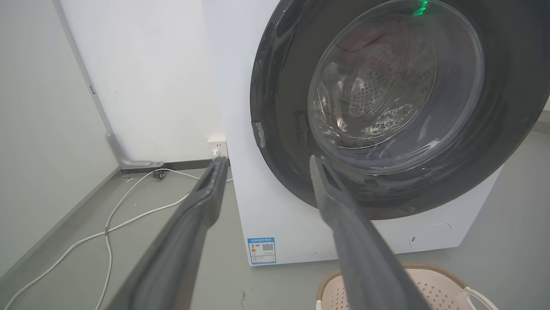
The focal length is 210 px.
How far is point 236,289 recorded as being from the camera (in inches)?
22.43

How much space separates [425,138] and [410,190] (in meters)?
0.110

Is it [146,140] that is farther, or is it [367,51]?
[146,140]

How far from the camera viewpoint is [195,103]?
951 mm

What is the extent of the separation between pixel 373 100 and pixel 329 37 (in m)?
0.166

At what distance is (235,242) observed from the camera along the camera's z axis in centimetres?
71.0

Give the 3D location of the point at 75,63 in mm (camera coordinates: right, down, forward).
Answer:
(-766, -330, 773)

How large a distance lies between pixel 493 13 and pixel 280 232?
22.02 inches

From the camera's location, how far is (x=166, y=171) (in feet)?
3.771

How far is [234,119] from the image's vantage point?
0.369 meters

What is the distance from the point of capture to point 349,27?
311 millimetres

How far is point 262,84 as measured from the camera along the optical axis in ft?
1.050

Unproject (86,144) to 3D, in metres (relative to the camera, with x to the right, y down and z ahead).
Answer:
(-0.789, -0.015, 0.858)

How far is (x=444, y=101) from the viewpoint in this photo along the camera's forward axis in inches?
15.33

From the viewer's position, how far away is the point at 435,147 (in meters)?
0.410

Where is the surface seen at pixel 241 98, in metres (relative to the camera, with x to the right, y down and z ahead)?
(-0.053, -0.083, 0.350)

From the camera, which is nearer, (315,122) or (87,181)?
(315,122)

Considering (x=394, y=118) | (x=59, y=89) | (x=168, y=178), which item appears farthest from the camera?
(x=168, y=178)

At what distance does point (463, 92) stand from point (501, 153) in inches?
5.28

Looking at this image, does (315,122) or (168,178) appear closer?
(315,122)

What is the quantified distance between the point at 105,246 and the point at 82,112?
21.19 inches

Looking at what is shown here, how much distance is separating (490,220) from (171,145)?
4.316 feet

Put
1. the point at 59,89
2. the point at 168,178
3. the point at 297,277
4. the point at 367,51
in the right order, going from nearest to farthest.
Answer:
the point at 367,51
the point at 297,277
the point at 59,89
the point at 168,178
